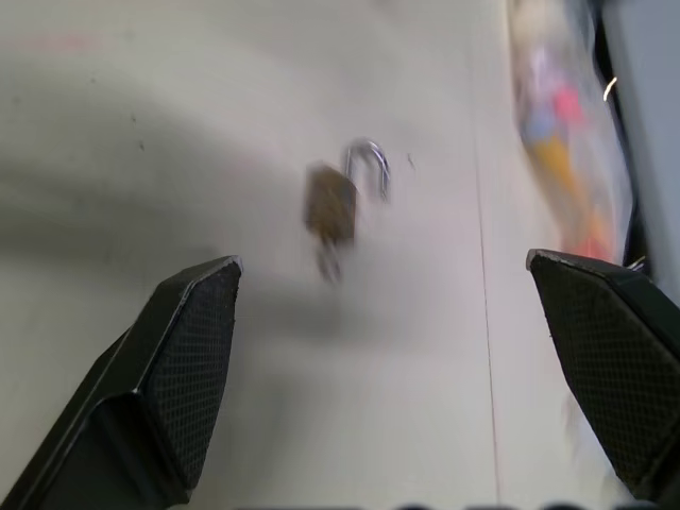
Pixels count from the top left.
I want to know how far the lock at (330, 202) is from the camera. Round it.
I'd say 16 centimeters.
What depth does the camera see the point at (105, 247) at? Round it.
Looks like 10 centimeters.
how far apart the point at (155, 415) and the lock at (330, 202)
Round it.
Roughly 11 centimeters in a straight line.
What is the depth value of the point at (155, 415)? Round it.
Estimated at 6 centimeters.
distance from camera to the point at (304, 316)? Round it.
About 14 centimeters.
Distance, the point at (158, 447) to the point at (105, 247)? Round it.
That's roughly 5 centimeters.
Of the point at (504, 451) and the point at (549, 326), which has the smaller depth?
The point at (549, 326) is closer to the camera.
